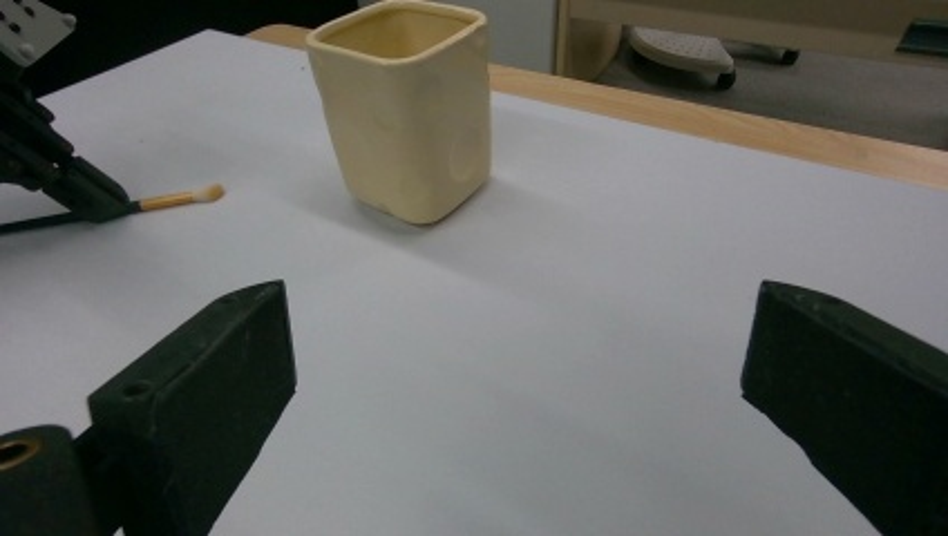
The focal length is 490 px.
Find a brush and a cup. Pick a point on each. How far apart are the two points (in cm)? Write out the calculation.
Brush: at (168, 202), depth ≈ 34.0 cm
Cup: at (405, 106), depth ≈ 24.5 cm
Gap across the image ≈ 18.4 cm
Depth gap = 34.0 − 24.5 = 9.5 cm
Distance = √(gap across the image² + depth gap²) = √(18.4² + 9.5²) = 20.7 cm
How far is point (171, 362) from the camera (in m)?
0.063
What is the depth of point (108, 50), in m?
1.225
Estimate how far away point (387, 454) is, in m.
0.205
